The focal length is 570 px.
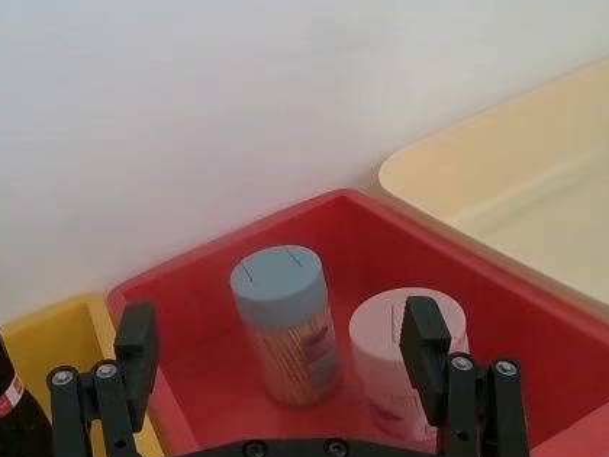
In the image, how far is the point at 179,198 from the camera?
361mm

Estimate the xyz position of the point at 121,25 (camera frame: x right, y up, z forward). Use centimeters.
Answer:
(-10.2, 11.2, 31.6)

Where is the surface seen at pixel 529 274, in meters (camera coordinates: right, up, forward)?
(0.107, -0.022, 0.277)

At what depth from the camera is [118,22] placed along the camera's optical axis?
315mm

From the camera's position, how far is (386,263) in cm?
37.2

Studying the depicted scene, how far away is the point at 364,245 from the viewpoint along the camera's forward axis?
0.391m

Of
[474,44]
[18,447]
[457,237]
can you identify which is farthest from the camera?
[474,44]

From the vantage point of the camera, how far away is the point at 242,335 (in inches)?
15.32

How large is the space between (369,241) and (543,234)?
148 millimetres

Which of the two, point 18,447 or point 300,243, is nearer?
point 18,447

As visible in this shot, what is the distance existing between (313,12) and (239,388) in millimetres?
242

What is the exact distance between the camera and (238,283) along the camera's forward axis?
304mm

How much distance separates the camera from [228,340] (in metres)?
0.386

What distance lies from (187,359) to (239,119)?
0.161 metres

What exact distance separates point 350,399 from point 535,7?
337mm

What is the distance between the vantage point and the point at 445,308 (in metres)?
0.251

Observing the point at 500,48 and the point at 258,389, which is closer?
the point at 258,389

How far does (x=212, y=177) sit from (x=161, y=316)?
0.315ft

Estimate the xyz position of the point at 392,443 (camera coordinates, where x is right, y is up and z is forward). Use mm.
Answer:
(40, -99, 259)

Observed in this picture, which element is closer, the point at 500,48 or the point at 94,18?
the point at 94,18

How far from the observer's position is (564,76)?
50.7 cm

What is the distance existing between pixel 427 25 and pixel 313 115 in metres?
0.107

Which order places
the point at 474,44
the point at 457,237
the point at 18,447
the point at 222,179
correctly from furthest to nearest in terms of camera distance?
1. the point at 474,44
2. the point at 222,179
3. the point at 457,237
4. the point at 18,447
